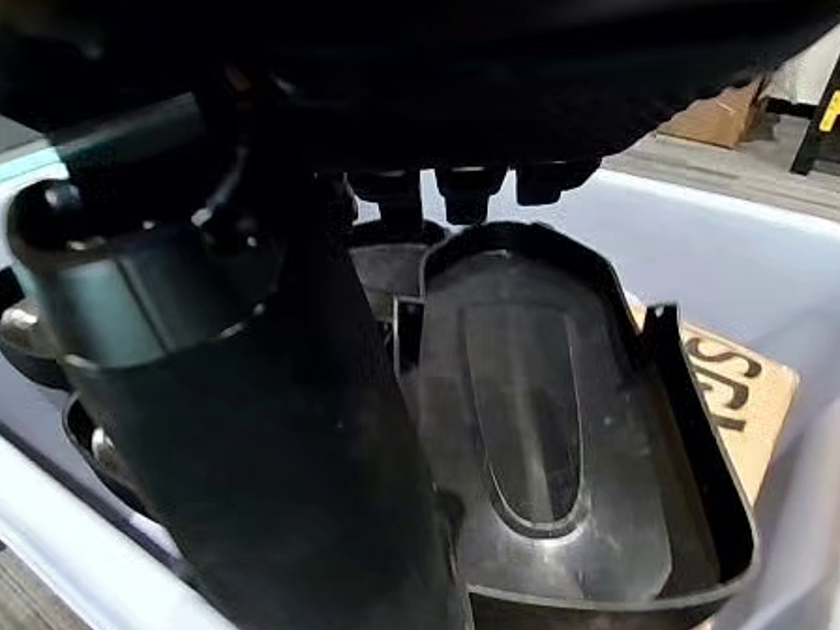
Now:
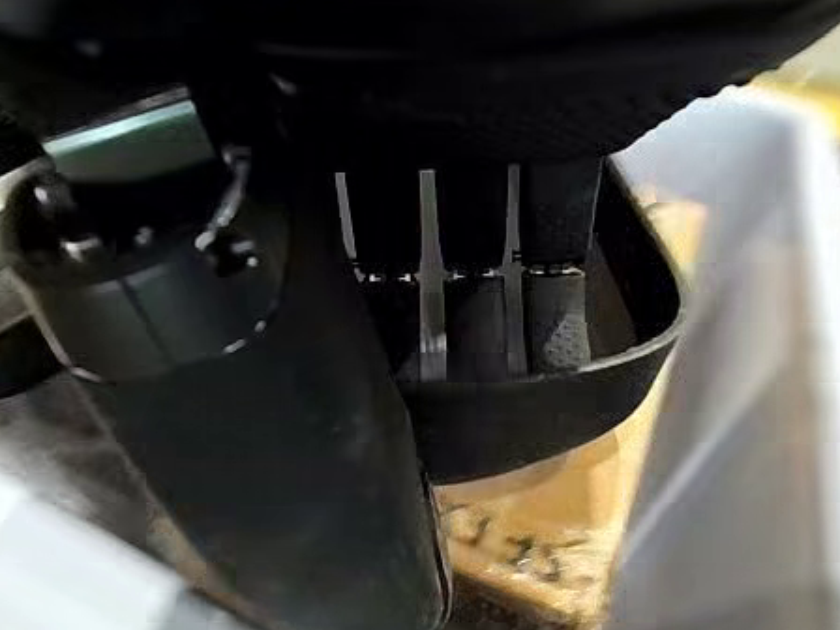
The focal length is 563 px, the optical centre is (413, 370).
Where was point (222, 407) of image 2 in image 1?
on the gripper
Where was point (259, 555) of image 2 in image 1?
on the gripper
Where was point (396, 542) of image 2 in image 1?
on the gripper
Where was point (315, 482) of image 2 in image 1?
on the gripper
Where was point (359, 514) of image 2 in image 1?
on the gripper
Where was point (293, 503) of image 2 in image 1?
on the gripper
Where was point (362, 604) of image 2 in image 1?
on the gripper
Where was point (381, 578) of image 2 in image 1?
on the gripper
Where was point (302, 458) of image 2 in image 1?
on the gripper
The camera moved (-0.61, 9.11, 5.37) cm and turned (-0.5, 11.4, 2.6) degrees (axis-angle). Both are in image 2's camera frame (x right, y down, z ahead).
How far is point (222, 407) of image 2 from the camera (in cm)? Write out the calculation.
Match in image 1: it moves with the camera, so can't triangulate
Depth by eye ≈ 6.1 cm
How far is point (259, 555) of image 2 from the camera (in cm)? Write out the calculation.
Match in image 1: it moves with the camera, so can't triangulate
Depth by eye ≈ 7.5 cm
